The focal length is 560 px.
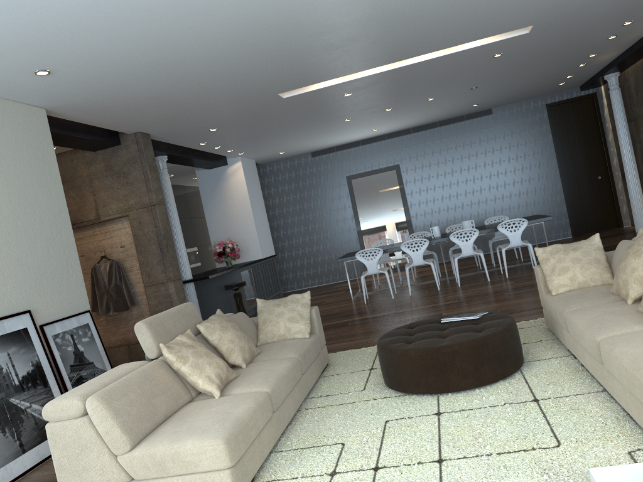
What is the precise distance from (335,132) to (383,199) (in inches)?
92.0

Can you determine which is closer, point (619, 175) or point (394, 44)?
point (394, 44)

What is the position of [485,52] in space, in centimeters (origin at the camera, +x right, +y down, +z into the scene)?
(203, -234, 691)

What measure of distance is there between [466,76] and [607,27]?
1863mm

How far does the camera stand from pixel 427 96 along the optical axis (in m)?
8.99

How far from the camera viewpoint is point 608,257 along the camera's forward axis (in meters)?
4.56

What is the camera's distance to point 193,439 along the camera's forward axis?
2.83m

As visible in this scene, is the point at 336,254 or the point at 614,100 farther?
the point at 336,254

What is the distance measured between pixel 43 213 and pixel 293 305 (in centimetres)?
244

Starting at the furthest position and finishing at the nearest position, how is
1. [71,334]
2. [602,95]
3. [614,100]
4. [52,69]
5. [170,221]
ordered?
[602,95], [614,100], [170,221], [71,334], [52,69]

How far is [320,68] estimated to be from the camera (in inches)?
239

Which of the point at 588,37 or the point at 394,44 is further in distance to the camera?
the point at 588,37

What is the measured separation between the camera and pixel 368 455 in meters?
3.06

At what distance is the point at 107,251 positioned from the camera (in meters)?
7.49

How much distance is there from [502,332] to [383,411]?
0.98 m

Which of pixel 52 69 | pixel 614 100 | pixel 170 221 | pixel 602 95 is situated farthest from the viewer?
pixel 602 95

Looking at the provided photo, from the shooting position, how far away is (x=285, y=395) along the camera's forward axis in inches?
148

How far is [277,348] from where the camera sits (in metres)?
4.65

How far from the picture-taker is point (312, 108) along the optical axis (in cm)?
803

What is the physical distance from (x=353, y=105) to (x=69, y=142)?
159 inches

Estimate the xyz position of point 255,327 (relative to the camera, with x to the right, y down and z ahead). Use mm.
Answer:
(-602, 792, 5111)

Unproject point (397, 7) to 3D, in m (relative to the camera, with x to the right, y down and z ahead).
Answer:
(0.65, -1.99, 4.74)

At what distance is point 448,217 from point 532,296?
5.70m
